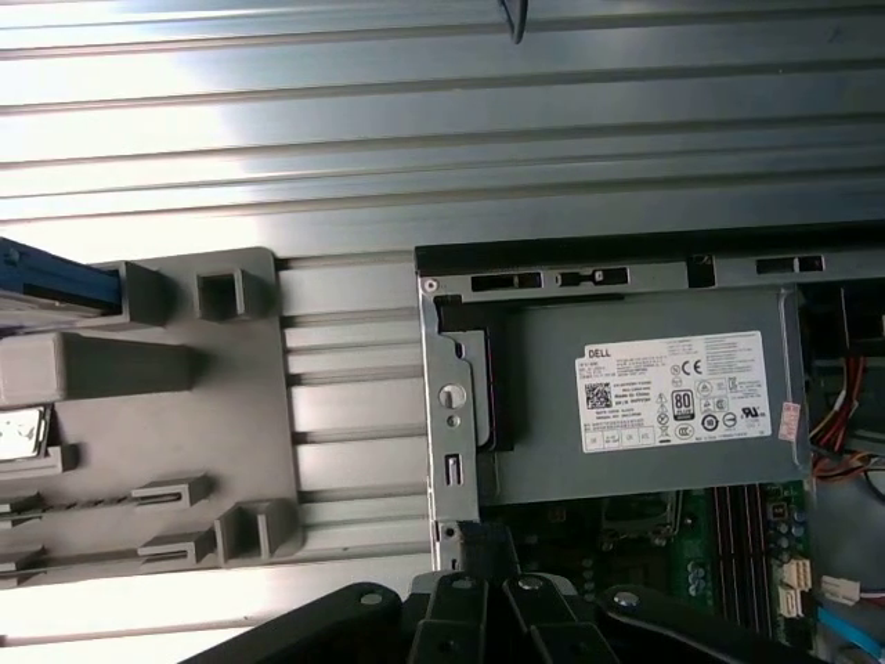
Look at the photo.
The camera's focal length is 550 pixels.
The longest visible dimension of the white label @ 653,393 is 8 cm.
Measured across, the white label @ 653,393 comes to 4 cm.
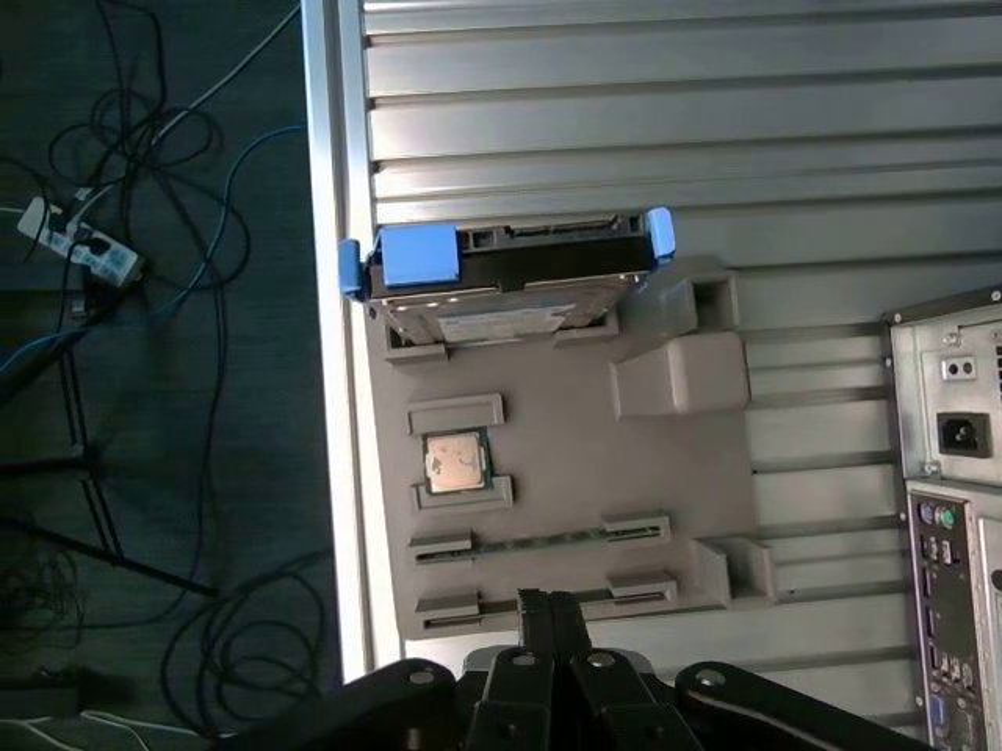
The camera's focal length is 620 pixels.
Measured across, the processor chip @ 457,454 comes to 4 cm.
